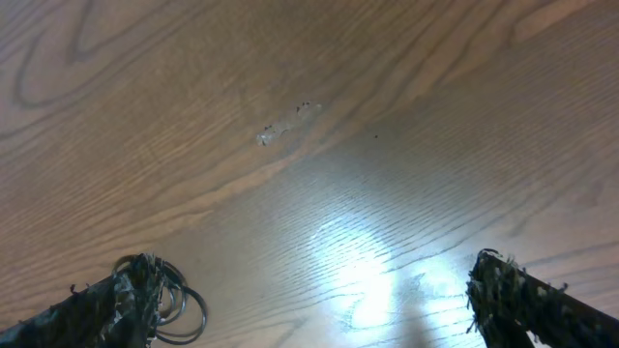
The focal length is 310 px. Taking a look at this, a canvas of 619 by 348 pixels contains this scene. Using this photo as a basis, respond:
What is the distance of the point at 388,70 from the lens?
311 mm

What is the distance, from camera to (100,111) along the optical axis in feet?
1.254

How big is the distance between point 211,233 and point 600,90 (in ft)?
1.417

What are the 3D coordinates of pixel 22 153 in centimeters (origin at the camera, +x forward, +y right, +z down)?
(42.0, -38.3, -2.6)

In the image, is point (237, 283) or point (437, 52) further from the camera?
point (237, 283)

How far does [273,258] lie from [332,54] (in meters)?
0.247

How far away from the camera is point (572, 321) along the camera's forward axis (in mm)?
60

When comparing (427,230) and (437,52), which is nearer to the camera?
(437,52)

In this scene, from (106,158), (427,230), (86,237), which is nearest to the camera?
(427,230)

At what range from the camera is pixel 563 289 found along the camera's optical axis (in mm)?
335

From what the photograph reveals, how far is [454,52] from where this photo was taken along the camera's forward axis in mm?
296

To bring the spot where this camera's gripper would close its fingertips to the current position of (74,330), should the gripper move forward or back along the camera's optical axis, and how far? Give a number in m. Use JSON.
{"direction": "back", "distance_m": 0.030}

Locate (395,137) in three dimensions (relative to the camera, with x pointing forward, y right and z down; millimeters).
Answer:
(327, 92, -36)

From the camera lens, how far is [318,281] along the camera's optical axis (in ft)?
1.272

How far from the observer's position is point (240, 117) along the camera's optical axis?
0.351 meters

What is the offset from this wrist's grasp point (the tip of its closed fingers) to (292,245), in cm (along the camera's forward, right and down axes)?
(28.6, -1.7, 5.3)

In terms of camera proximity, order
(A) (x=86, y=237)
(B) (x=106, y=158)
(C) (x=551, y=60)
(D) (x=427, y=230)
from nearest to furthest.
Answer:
(C) (x=551, y=60)
(D) (x=427, y=230)
(B) (x=106, y=158)
(A) (x=86, y=237)

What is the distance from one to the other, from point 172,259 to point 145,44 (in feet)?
0.883

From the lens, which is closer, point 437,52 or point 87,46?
point 437,52

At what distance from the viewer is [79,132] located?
15.56 inches

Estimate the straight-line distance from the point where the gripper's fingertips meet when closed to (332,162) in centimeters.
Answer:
25.7

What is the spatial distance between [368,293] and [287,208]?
0.468 feet

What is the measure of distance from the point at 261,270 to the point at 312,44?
0.273 m

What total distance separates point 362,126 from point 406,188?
3.24 inches

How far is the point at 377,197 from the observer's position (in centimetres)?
34.7

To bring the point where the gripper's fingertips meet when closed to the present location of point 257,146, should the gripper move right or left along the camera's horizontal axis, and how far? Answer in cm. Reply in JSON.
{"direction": "left", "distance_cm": 5.5}

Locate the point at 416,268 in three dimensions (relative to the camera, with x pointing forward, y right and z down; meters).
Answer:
(0.360, 0.126, 0.110)
